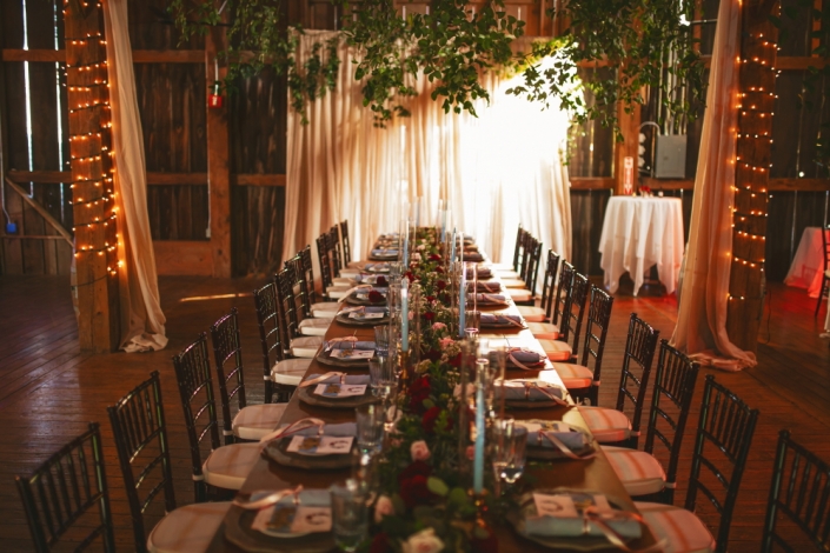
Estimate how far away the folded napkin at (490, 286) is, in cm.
479.7
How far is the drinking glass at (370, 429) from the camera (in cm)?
194.3
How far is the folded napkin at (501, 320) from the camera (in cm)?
386.7
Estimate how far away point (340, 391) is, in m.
2.664
